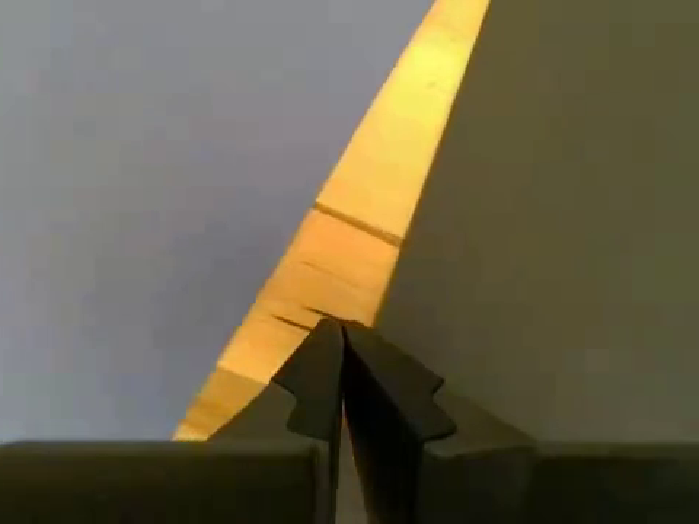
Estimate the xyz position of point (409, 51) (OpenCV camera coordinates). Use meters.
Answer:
(0.013, -0.048, 0.108)

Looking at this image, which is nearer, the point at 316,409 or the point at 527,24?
the point at 316,409

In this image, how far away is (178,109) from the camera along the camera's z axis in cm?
10.2

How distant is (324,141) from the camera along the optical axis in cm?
10.6

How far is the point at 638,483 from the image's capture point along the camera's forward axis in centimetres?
3.7

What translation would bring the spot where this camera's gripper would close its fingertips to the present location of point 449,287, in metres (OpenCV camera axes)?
(0.022, -0.013, 0.001)

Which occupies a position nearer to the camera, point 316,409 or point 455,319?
point 316,409

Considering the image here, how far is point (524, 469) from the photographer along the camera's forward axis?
39 mm

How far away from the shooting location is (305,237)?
10.6 cm

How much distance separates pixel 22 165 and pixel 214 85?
0.046 meters

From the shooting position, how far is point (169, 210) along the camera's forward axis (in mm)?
102

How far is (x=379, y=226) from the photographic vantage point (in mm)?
108

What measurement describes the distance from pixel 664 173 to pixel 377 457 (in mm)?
94

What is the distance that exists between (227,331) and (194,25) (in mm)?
69

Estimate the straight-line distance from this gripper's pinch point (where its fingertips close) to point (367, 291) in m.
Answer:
0.013

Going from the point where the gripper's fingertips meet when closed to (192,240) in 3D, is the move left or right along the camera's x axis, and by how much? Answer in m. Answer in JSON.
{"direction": "left", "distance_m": 0.036}

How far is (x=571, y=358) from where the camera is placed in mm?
114

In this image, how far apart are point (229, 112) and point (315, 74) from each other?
0.069ft

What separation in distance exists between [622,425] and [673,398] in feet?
0.045

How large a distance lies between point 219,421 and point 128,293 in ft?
0.116

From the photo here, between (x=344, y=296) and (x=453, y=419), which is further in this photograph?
(x=344, y=296)

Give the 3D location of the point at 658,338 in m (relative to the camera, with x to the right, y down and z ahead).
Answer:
(0.072, 0.018, 0.116)

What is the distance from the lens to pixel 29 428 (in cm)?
9.9

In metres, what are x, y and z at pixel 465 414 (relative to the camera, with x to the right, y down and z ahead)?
(0.015, 0.020, 0.065)
